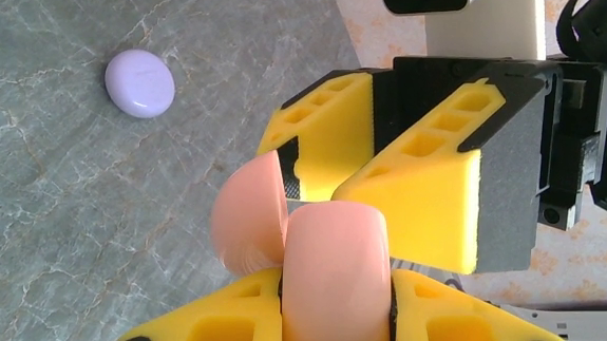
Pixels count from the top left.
If the robot picked up the pale pink charging case at x=337, y=290, which horizontal direction would it need to carry it to reach the purple case at x=139, y=82?

left

Would the purple case at x=139, y=82 turn out narrow enough for fingers spreading to 70 mm?

yes

If the robot picked up the purple case at x=139, y=82 and carried it over to the pale pink charging case at x=337, y=290, would it move up or down in the image?

down

